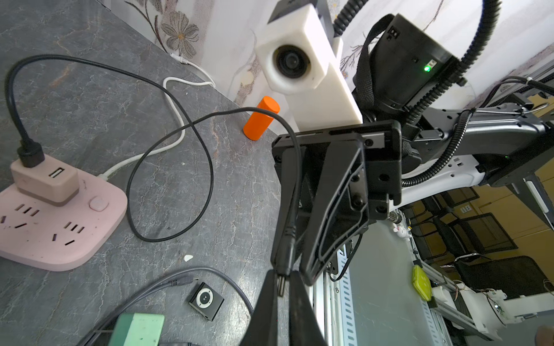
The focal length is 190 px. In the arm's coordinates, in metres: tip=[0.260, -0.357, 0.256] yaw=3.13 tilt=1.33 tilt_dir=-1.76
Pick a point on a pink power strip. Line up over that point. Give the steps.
Pink power strip: pixel (78, 227)
Going straight down, the gripper lands at: (167, 341)
Offset right in the picture ≈ -0.135 m
Offset up in the picture ≈ 0.082 m
Picture right, in the arm's axes = (cos(yaw), sin(yaw)) = (cos(3.13), sin(3.13)) = (-1.000, 0.012)
Picture up, in the arm's axes = (-sin(yaw), cos(yaw)) = (-0.012, -1.000)
Move = offset right × picture right + offset up × picture up = -0.135 × (-1.000, 0.012) + 0.082 × (-0.012, -1.000) = (0.134, -0.084) m
Goal = tip + move = (0.260, -0.357) + (0.134, -0.084) = (0.394, -0.441) m
Distance to move = √(0.134² + (-0.084)²) = 0.158 m
Lined up already (within 0.02 m)? 0.158 ≥ 0.02, so no
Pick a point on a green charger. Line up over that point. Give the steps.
Green charger: pixel (137, 330)
Going straight down, the gripper lands at: (167, 341)
Offset right in the picture ≈ -0.037 m
Offset up in the picture ≈ 0.004 m
Picture right, in the arm's axes = (cos(yaw), sin(yaw)) = (cos(3.13), sin(3.13)) = (-1.000, 0.012)
Picture up, in the arm's axes = (-sin(yaw), cos(yaw)) = (-0.012, -1.000)
Move = offset right × picture right + offset up × picture up = -0.037 × (-1.000, 0.012) + 0.004 × (-0.012, -1.000) = (0.037, -0.004) m
Goal = tip + move = (0.260, -0.357) + (0.037, -0.004) = (0.297, -0.361) m
Distance to move = √(0.037² + (-0.004)²) = 0.037 m
Lined up already (within 0.02 m)? 0.037 ≥ 0.02, so no
